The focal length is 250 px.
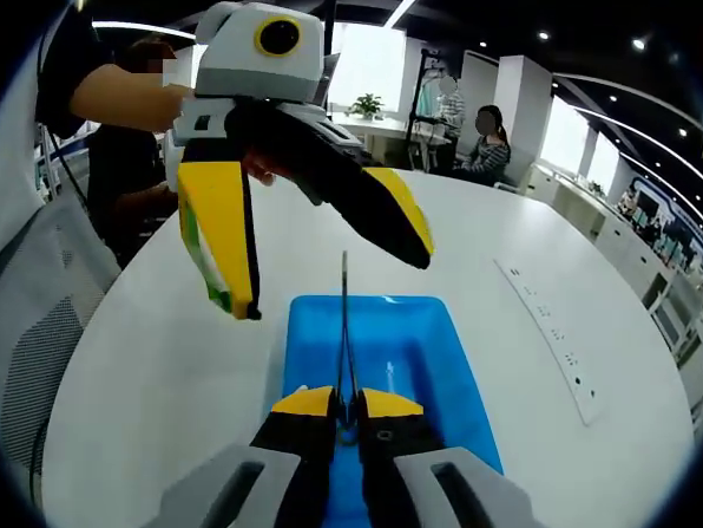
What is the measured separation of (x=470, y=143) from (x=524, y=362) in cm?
339.4

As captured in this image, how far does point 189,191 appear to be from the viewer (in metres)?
0.066

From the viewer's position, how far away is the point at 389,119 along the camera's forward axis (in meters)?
3.050

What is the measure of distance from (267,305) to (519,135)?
4375 mm

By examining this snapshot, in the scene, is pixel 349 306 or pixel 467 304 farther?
pixel 467 304

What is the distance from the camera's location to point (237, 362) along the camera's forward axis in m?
0.185

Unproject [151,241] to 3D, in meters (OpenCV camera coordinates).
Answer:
(-0.327, -0.042, 0.311)

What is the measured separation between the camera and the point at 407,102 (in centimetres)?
357.0

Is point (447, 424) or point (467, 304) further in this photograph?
point (467, 304)

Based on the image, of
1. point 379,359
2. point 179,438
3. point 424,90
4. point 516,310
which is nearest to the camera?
point 179,438

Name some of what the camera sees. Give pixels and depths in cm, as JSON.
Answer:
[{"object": "blue container", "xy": [400, 365], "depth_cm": 19.9}]

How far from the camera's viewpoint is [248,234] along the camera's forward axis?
0.228 ft

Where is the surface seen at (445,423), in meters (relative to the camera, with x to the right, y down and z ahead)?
(0.070, 0.117, 0.148)

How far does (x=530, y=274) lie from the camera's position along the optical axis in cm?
34.0

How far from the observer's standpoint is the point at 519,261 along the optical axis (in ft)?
1.203

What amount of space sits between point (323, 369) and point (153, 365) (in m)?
0.162

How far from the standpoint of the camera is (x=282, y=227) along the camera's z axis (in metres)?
0.368

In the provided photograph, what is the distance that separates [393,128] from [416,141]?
237mm
